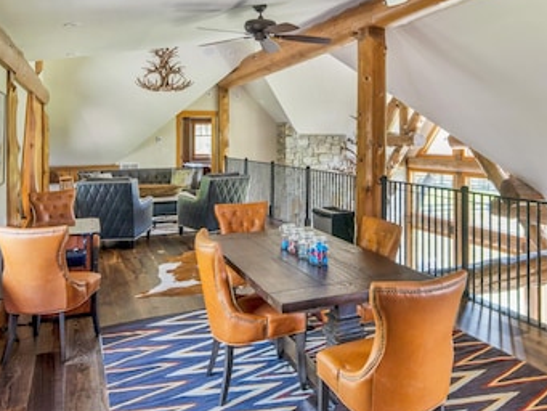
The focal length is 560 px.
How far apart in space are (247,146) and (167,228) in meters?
4.56

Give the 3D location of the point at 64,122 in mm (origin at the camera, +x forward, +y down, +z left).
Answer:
(10867, -1526, 3771)

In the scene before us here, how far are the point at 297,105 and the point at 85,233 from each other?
702cm

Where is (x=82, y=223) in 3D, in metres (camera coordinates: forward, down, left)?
(5.30, 0.16, 1.68)

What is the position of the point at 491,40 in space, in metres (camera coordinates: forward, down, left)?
(4.45, -1.37, -1.82)

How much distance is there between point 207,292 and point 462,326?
6.94 ft

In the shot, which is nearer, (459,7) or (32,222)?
(459,7)

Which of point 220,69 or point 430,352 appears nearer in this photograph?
point 430,352

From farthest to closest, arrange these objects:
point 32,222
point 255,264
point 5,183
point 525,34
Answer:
point 32,222 → point 5,183 → point 525,34 → point 255,264

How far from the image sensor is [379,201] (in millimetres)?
5559

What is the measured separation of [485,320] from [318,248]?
6.24 feet

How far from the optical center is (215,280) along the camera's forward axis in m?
3.06

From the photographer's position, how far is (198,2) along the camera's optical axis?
4.59 metres

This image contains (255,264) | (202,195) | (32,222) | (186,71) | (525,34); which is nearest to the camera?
(255,264)

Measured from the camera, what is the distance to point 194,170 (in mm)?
11199

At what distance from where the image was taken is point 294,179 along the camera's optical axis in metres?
9.94

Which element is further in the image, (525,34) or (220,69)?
(220,69)

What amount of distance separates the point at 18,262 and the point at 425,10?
142 inches

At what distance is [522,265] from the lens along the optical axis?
6.71m

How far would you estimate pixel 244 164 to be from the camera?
38.1ft

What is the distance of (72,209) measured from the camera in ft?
22.9

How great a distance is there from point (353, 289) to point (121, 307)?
9.84 ft

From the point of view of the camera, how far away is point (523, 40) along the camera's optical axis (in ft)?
13.7
